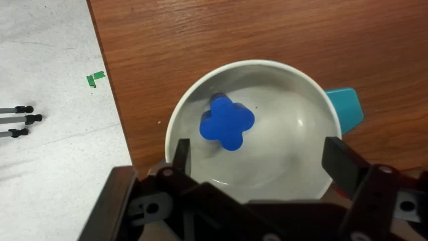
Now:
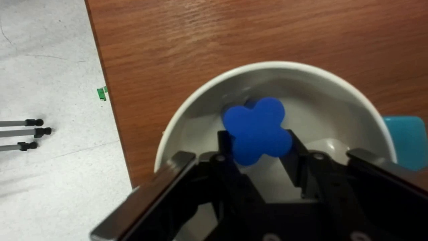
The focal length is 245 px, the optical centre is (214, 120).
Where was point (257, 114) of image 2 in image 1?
[232, 109]
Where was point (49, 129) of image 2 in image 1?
[40, 116]
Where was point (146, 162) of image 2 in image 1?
[145, 146]
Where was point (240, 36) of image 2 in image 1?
[220, 44]
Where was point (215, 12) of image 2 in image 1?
[200, 24]
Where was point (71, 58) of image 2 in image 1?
[59, 45]
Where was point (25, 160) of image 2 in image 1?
[17, 147]
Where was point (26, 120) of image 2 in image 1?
[16, 107]
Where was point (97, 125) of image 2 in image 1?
[88, 111]
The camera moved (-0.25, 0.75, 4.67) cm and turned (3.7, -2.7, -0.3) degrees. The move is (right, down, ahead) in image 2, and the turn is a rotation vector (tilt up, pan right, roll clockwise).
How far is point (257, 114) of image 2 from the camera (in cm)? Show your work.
Same point in image 1: (232, 109)
Lens distortion: small
Without the rotation = (232, 109) rotated by (-3.7, 2.7, 0.3) degrees = (244, 125)
Parallax in x = 244 - 257 = -13 px
Pixels from centre = 244 - 214 = 30 px
Depth = (focal length * move right - pixels from centre * move ahead) / parallax = (245 * (-0.25) - 30 * 4.67) / (-13) = (-61.25 - 140.1) / (-13) = -201.35 / (-13) = 15.5 cm
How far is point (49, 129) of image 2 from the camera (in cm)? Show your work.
Same point in image 1: (40, 116)
Lens distortion: small
Without the rotation = (40, 116) rotated by (-3.7, 2.7, 0.3) degrees = (57, 131)
Parallax in x = 57 - 49 = 8 px, too small to triangulate
Depth by eye ~ 95.1 cm
